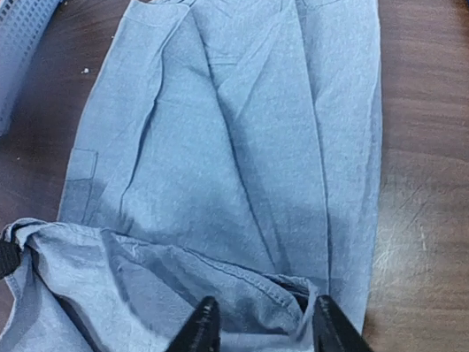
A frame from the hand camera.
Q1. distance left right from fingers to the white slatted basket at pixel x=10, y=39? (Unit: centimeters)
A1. 34.0 cm left

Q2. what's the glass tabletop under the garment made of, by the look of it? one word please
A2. wood

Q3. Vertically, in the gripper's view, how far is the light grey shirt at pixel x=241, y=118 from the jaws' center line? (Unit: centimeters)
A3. 2.8 cm up

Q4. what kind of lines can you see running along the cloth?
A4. there are long raised seams and creases running along it.

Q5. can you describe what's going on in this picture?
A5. a blue-grey garment is spread out on a dark brown wood-look surface, with its near end bunched up and folded over. black gripper tips show at the bottom, and another dark piece is by the cloth at the left edge. part of a pale, textured object pokes in at the top left.

